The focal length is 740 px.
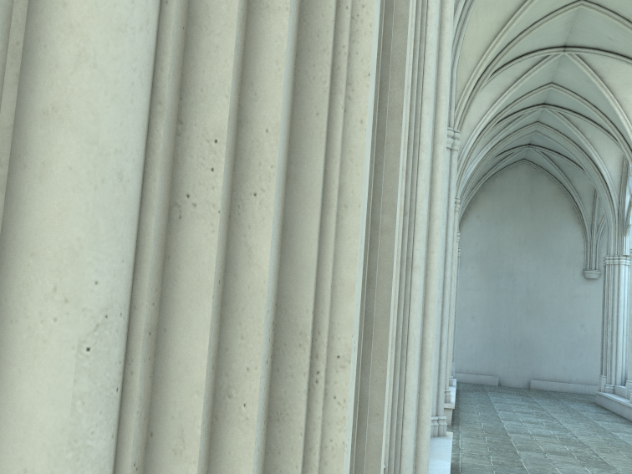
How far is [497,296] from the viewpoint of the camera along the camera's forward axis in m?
25.7

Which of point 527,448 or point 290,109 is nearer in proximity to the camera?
point 290,109

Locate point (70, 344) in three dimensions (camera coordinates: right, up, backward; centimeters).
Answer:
(-21, -9, -62)

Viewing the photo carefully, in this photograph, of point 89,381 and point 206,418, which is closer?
point 89,381

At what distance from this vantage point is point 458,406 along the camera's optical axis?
16.6 metres

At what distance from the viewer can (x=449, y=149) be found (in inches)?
363

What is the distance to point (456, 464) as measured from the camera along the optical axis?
29.9ft

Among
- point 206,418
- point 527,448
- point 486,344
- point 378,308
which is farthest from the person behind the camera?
point 486,344

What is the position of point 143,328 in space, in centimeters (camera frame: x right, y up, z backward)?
(-16, -8, -67)

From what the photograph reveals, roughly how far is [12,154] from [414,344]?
3945mm

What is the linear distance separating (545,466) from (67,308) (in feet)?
32.3

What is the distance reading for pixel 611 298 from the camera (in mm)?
20641

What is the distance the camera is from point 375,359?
116cm

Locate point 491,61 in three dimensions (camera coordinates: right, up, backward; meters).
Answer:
(3.25, 3.26, -14.00)

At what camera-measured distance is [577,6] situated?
13858 mm

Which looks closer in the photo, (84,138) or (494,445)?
(84,138)

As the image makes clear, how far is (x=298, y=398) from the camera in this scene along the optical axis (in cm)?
74

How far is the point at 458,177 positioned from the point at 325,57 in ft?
59.2

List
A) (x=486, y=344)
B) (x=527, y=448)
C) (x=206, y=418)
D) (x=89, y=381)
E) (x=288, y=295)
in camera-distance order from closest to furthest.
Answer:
(x=89, y=381) → (x=206, y=418) → (x=288, y=295) → (x=527, y=448) → (x=486, y=344)

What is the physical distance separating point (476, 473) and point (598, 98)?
11.7m

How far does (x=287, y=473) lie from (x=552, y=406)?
19.3 m

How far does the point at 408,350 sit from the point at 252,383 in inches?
149

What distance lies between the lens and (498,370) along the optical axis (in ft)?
83.4
